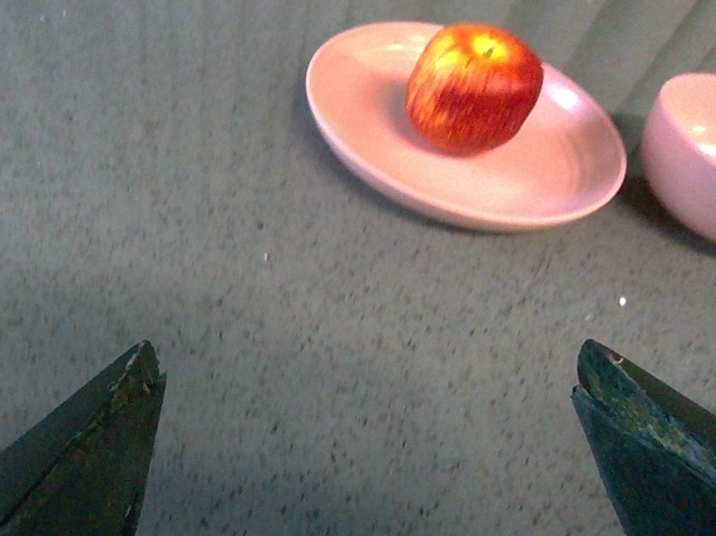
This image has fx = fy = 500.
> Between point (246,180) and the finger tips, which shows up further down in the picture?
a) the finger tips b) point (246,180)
a
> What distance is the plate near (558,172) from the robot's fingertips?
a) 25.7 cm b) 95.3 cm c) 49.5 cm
a
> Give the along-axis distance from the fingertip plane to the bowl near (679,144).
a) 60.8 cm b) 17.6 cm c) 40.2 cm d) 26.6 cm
b
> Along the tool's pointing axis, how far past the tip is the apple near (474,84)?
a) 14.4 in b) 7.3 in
b
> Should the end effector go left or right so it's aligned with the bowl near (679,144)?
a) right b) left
a
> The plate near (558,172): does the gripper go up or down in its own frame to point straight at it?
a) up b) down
b
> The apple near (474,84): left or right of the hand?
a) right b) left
a
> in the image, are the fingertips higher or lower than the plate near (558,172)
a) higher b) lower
b
